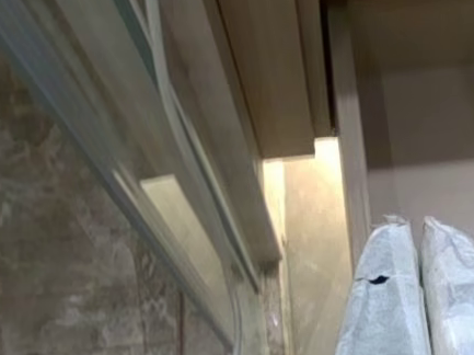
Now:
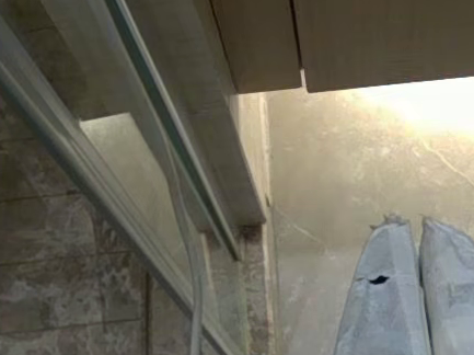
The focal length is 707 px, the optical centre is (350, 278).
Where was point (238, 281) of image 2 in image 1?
[259, 310]
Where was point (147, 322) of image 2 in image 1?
[181, 344]
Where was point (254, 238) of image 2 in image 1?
[272, 273]
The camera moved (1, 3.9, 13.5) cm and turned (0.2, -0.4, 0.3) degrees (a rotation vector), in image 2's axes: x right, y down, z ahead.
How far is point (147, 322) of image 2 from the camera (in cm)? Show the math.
In image 1: (181, 344)
Lens distortion: small
With the camera's turn undone = (181, 344) rotated by (-0.2, 0.4, -0.3) degrees = (187, 347)
Disparity in x = 187 - 147 = 40 px
Pixels from centre = 187 - 350 = -163 px
Depth = (focal length * move right - pixels from centre * move ahead) / disparity = (707 * 1 - (-163) * 13.5) / 40 = (707 - (-2200.5)) / 40 = 2907.5 / 40 = 72.7 cm
